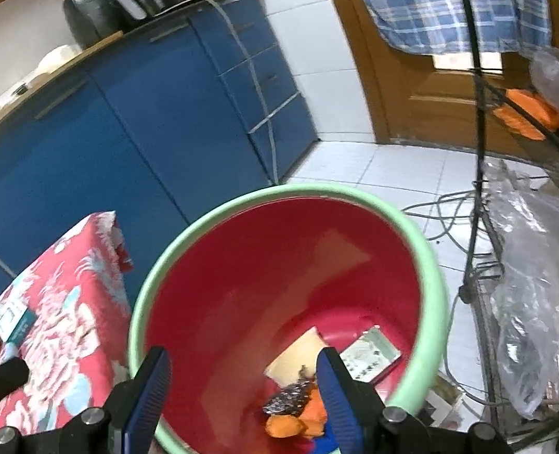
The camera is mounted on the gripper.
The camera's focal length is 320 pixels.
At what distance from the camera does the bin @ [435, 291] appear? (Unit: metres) It's roughly 0.161 metres from the lens.
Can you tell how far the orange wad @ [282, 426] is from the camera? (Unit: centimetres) It's roughly 30.3 centimetres from the lens.
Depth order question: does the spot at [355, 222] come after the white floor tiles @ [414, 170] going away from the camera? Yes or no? no
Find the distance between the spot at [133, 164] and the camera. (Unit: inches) Estimated at 31.3 inches.
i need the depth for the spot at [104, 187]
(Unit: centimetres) It's 73.3 centimetres away.
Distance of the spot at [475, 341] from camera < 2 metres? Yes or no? yes
